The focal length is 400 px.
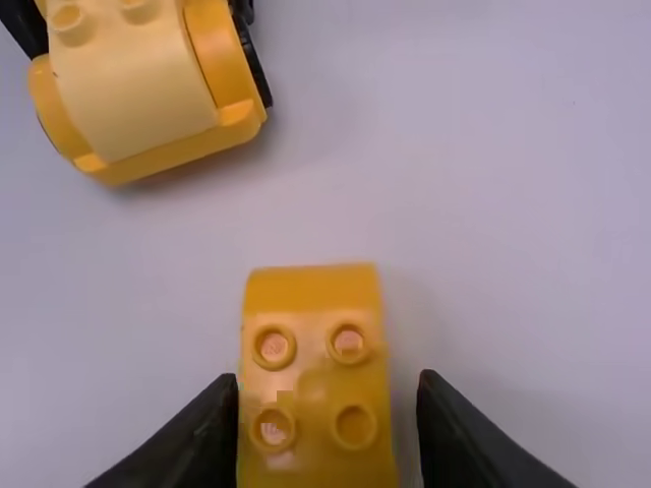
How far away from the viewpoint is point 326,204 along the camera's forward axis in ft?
0.400

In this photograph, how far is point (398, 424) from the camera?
0.099m

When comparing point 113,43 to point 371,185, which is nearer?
point 113,43

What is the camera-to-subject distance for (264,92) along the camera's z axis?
11.5 cm

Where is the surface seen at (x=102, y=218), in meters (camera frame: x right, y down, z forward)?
(-0.071, -0.010, 0.125)

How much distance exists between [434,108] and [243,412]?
0.357 feet

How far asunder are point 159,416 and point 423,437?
2.63 inches

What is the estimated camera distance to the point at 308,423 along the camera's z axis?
7.9 centimetres

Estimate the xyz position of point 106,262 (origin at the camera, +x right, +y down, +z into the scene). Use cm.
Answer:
(-6.6, 0.4, 11.9)

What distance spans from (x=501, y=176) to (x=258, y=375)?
0.092m

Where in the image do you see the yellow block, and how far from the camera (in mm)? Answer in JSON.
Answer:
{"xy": [312, 395], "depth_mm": 80}

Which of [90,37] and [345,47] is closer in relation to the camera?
[90,37]

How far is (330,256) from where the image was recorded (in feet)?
0.380

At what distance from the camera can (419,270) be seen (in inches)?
4.45

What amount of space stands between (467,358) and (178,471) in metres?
0.074

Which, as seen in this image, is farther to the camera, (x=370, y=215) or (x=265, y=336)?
(x=370, y=215)

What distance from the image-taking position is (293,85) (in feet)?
0.455

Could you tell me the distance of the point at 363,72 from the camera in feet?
0.457
